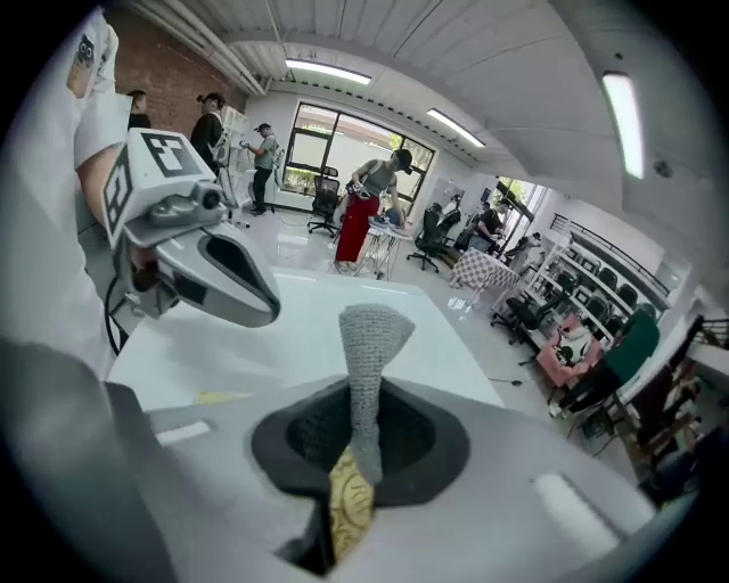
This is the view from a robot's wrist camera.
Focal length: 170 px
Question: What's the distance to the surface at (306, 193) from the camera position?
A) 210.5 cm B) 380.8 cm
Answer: B

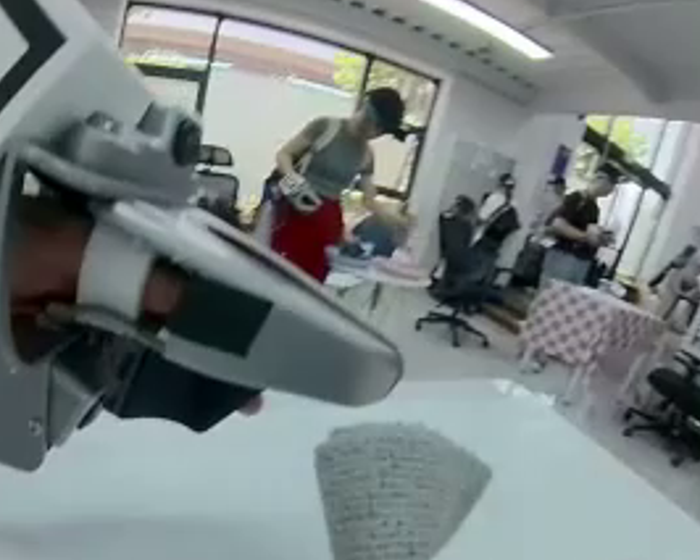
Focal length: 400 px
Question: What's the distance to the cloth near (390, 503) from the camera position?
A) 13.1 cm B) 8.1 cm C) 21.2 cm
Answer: B

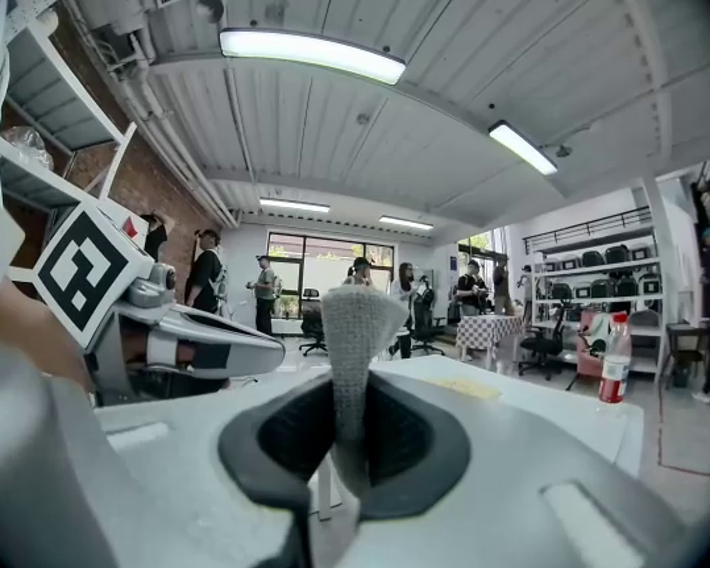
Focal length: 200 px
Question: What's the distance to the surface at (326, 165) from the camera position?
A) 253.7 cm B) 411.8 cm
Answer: A

